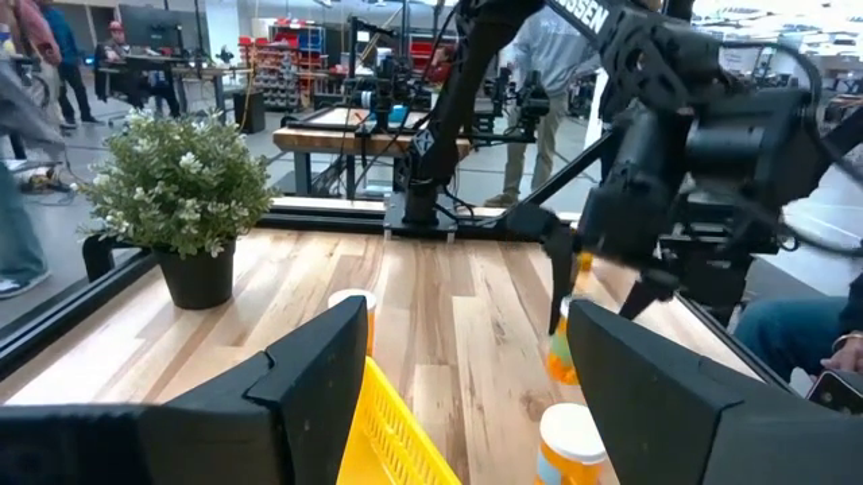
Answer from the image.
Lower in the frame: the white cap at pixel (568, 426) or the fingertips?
the white cap at pixel (568, 426)

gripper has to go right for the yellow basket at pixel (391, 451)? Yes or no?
no

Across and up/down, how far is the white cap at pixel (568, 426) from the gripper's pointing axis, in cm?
right by 7.6 centimeters, then down by 15.1 centimeters

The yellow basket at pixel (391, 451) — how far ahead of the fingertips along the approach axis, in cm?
14.3 centimeters

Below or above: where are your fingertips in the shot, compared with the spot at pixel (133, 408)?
above

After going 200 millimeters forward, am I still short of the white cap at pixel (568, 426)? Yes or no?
no

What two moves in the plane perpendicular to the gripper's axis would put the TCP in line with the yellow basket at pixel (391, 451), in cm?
left by 4.1 centimeters, then down by 18.7 centimeters

